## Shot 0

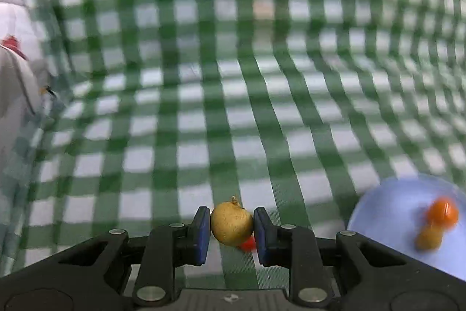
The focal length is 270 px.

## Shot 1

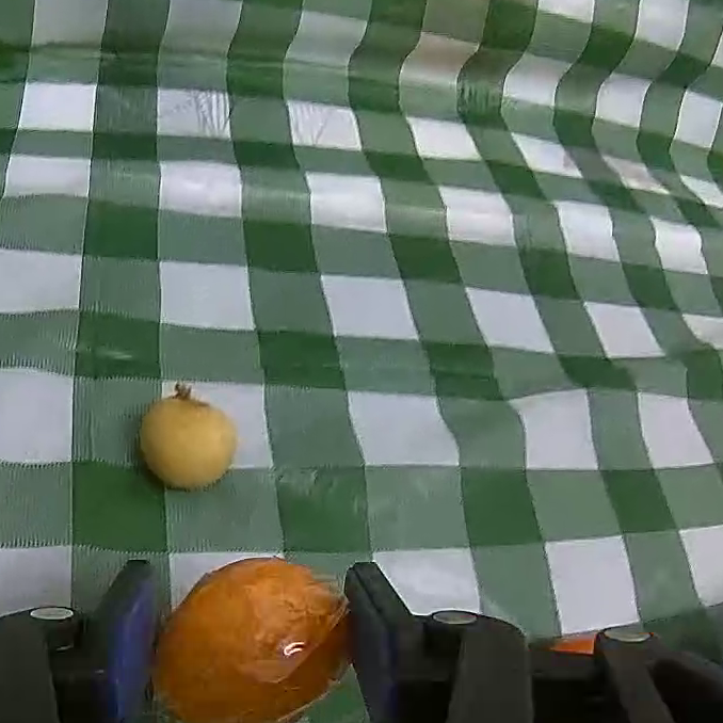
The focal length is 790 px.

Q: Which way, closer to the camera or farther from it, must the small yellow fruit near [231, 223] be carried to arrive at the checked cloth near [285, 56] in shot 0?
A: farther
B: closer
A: A: farther
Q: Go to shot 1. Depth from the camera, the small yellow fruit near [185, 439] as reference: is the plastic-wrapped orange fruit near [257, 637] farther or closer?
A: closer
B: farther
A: A: closer
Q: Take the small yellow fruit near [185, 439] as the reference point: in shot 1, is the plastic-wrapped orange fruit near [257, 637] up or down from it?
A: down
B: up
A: A: down
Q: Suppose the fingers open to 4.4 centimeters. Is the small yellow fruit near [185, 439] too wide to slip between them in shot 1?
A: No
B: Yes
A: A: No
